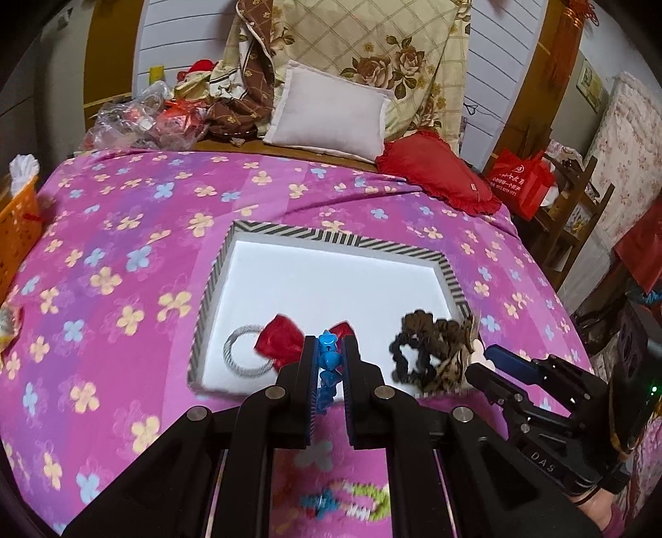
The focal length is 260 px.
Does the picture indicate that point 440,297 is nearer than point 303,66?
Yes

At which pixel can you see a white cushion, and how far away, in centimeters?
(331, 114), 72.2 centimeters

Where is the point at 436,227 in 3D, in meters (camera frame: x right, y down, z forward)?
(0.235, -0.112, 0.527)

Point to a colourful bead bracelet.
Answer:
[352, 503]

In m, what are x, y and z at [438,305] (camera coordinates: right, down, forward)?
(0.160, 0.041, 0.356)

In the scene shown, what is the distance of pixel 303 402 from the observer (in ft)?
0.26

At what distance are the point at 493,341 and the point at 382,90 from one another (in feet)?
3.12

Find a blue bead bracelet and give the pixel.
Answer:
(328, 361)

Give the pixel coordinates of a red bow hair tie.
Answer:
[281,342]

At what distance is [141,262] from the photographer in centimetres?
27.3

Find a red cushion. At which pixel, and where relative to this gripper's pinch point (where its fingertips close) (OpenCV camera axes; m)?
(439,176), offset (0.317, -0.332, 0.527)

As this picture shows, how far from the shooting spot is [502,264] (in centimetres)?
50.5

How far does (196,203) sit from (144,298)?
21.1 cm

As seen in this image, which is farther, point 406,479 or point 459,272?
point 459,272

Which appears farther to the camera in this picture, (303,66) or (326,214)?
(303,66)

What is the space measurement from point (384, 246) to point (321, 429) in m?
0.27

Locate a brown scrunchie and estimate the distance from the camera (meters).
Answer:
(430, 348), 0.277 meters

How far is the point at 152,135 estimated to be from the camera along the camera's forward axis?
1.825 ft

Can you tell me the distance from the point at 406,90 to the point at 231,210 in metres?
0.85

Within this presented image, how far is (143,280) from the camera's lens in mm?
262

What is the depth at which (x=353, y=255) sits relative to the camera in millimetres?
380

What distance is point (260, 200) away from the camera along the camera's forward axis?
16.92 inches

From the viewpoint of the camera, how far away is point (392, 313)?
326 mm
